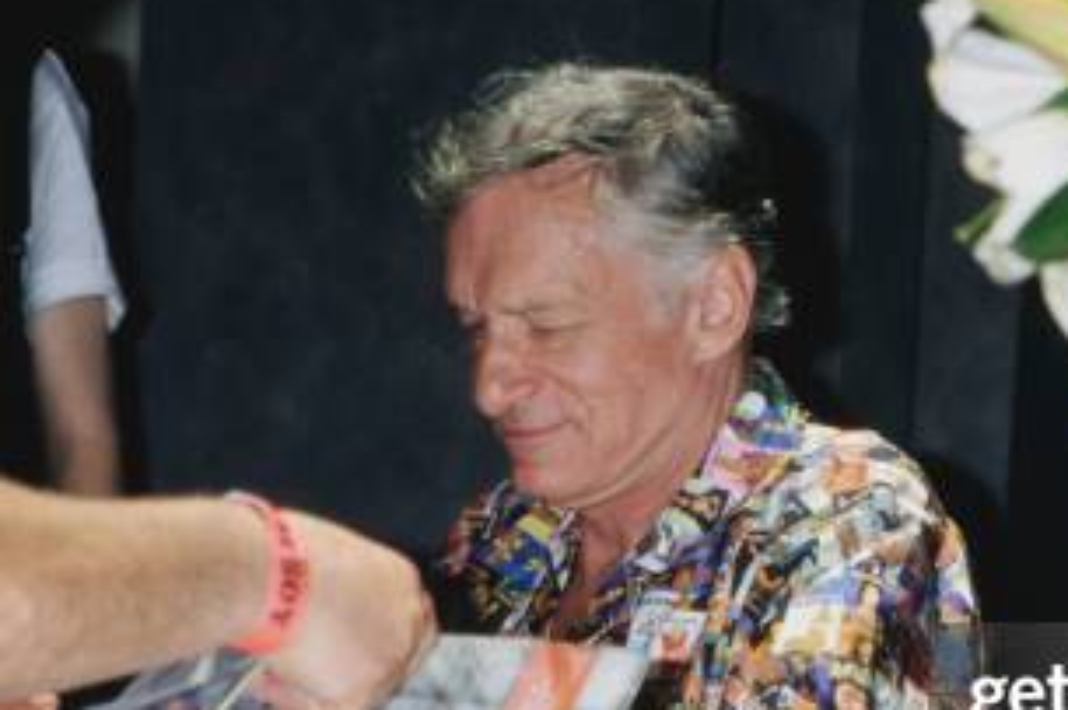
the red wristband depth value: 1.8m
real distance the man with white hair at (698, 515) to the red wristband at (278, 582): 0.8m
